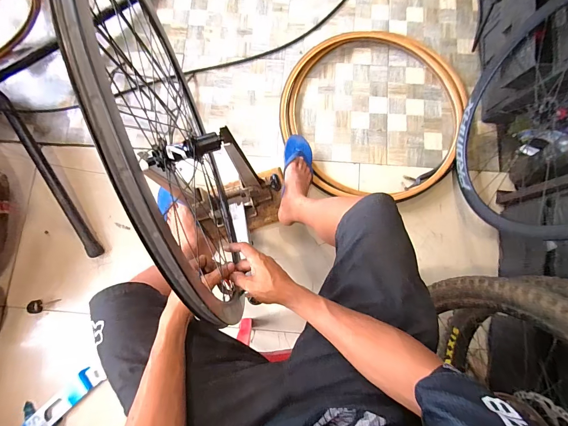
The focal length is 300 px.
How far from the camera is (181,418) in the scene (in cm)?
40.7

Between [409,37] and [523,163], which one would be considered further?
[409,37]

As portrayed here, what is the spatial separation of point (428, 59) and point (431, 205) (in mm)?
576

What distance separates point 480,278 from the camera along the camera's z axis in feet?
2.192

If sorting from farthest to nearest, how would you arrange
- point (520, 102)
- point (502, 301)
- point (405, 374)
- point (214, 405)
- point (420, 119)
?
point (420, 119), point (520, 102), point (502, 301), point (214, 405), point (405, 374)

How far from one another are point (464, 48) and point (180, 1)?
1.133m

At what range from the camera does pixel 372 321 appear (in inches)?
16.97

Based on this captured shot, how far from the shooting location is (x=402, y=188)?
1.047 m

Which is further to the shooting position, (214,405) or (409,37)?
(409,37)

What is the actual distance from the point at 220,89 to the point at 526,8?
1.001 m

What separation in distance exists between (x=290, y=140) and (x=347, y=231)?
545 millimetres

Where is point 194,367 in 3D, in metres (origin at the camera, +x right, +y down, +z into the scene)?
(-0.147, 0.254, 0.489)

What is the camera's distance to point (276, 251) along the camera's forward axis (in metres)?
1.020

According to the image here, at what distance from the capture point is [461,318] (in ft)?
2.837

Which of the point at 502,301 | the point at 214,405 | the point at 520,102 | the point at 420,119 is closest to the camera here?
the point at 214,405

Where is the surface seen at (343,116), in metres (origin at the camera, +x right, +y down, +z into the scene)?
(0.225, -0.362, 1.116)

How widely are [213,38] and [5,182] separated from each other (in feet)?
3.083

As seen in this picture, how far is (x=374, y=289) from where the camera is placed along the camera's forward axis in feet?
1.601

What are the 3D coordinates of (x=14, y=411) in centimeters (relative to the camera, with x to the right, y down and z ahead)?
(-88.5, 65.1, 97.6)

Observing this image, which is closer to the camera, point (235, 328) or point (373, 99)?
point (235, 328)

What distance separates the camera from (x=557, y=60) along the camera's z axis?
2.644ft

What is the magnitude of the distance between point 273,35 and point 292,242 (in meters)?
0.819

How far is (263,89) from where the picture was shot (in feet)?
3.709
